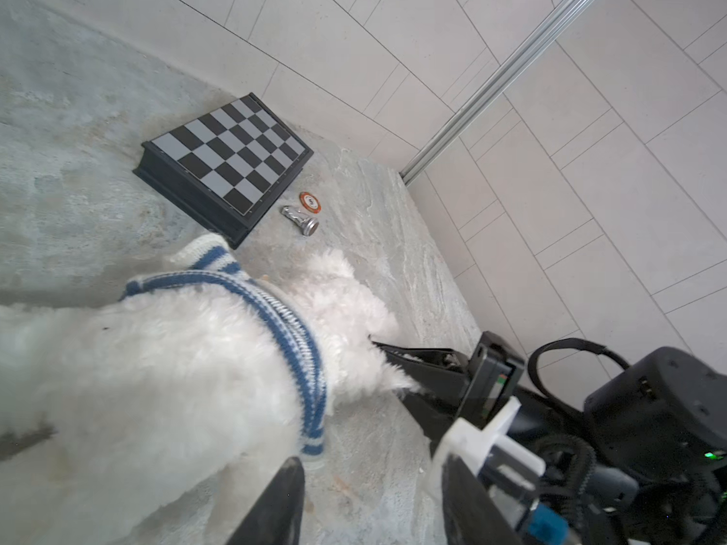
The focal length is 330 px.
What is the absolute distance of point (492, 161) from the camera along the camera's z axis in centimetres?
81.5

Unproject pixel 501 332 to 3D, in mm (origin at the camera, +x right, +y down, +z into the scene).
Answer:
(339, 142, 786)

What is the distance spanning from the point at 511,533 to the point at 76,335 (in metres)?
0.191

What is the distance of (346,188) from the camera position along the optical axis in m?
0.655

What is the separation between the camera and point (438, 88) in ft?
2.520

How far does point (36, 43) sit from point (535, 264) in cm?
86.0

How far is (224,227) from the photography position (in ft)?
1.257

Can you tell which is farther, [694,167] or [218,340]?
[694,167]

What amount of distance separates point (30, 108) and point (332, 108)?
1.600 feet

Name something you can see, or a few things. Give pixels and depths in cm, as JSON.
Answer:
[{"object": "folded chessboard", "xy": [229, 157], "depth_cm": 41.3}, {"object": "blue-and-white striped shirt", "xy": [297, 344], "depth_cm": 19.0}]

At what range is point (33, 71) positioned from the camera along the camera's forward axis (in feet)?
1.124

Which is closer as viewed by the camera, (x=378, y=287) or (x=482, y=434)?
(x=482, y=434)

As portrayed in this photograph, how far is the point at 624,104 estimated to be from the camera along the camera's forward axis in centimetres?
64.8

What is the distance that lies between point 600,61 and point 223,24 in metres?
0.720

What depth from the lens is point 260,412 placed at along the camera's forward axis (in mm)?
177

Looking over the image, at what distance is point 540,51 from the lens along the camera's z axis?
0.749 metres

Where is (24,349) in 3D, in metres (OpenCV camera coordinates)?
(-0.156, 0.033, 0.153)

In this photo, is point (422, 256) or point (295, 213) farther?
point (422, 256)
